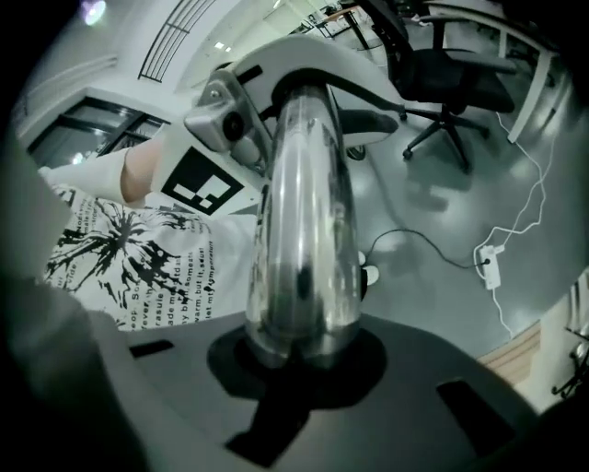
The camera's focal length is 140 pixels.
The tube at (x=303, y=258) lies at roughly 0.12 meters from the camera.
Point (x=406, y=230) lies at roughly 0.73 meters from the camera.
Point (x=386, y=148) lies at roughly 0.86 meters from the camera.
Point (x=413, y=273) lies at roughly 0.67 meters from the camera.
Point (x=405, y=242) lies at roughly 0.73 meters from the camera.
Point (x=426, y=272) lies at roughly 0.62 meters from the camera.
